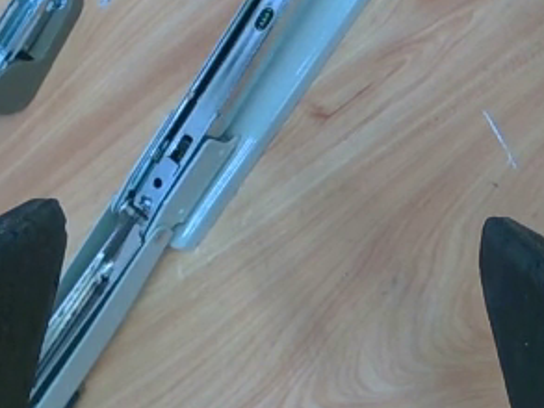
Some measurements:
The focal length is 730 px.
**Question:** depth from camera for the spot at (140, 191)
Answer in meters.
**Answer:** about 0.273 m

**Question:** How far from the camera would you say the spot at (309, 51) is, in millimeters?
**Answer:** about 269 mm

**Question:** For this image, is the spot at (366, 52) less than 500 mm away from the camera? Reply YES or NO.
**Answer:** YES

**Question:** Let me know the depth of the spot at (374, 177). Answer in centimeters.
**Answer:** about 26.6 cm

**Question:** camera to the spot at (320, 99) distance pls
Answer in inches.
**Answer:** about 10.8 in

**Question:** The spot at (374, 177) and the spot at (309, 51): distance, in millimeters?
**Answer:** about 53 mm

